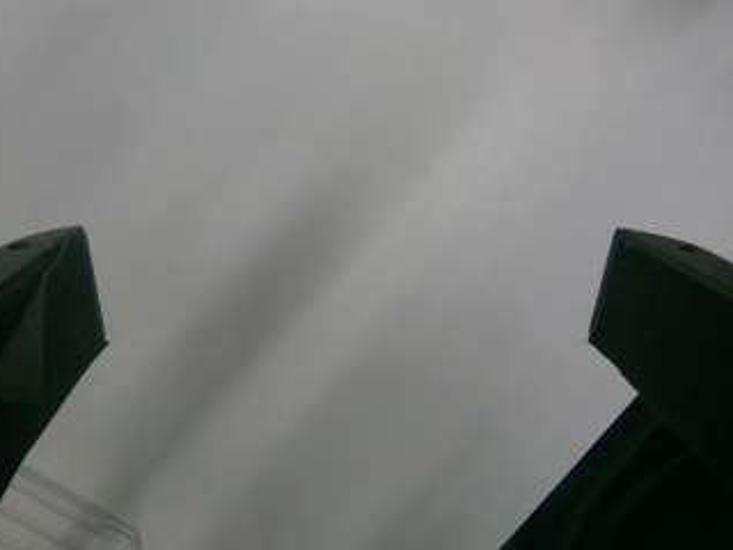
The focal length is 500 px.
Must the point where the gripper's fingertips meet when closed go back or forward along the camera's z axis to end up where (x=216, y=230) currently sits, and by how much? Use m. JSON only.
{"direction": "forward", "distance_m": 0.050}

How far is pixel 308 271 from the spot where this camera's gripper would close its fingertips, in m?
0.062

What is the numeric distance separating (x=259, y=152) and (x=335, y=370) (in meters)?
0.079

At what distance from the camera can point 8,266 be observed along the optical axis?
6.5cm

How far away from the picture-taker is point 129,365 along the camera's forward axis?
0.522 feet

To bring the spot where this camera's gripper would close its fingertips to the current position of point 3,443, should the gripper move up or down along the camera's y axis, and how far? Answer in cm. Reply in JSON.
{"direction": "down", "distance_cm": 2.6}

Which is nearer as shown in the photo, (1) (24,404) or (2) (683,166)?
(1) (24,404)

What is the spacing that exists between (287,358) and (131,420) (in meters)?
0.057

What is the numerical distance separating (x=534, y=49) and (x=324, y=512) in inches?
7.12

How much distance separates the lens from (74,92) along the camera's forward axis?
0.140 meters

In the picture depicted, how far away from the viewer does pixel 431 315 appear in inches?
7.14

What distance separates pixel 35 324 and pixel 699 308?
0.095 metres

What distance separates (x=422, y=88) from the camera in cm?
16.5

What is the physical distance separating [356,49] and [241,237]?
70 millimetres

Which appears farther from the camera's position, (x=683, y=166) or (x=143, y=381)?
(x=683, y=166)

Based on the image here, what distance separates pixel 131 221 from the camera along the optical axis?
0.495 ft

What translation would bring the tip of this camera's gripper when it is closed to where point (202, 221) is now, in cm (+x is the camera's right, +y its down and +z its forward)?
(-4.8, -1.3, 4.8)

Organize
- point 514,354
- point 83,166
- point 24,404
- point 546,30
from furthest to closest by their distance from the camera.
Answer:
point 514,354
point 546,30
point 83,166
point 24,404

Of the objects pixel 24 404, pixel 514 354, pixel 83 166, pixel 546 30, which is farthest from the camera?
pixel 514 354

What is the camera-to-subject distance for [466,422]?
0.193 meters

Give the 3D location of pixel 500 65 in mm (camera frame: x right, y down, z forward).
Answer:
(44, -70, 170)

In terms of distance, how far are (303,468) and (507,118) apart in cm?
14.4

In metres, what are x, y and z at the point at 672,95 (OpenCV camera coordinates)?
(0.109, -0.064, 0.186)

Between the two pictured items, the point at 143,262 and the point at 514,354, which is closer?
the point at 143,262

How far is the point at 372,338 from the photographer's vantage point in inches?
6.99

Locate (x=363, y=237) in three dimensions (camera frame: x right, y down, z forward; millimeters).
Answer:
(-2, -13, 170)

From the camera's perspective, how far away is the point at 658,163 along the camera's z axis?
0.625ft
